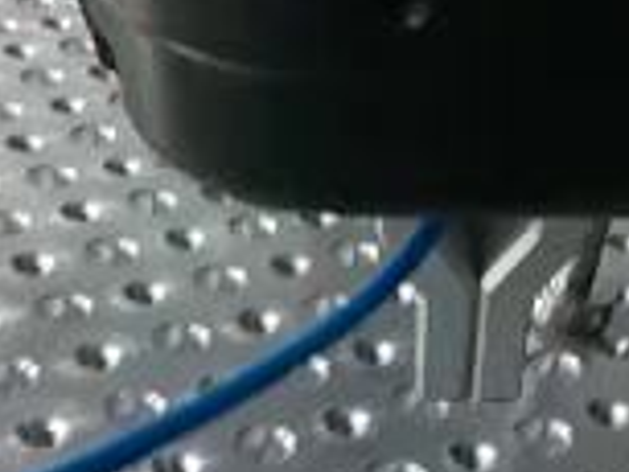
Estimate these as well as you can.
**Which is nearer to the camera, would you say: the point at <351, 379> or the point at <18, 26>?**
The point at <351, 379>.

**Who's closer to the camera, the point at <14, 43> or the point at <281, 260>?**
The point at <281, 260>.

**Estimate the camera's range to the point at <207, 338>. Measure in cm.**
20.3 cm.

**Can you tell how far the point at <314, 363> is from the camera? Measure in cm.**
20.1 cm.

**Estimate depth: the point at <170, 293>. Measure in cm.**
21.2 cm.

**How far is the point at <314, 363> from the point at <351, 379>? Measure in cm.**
0.7 cm.

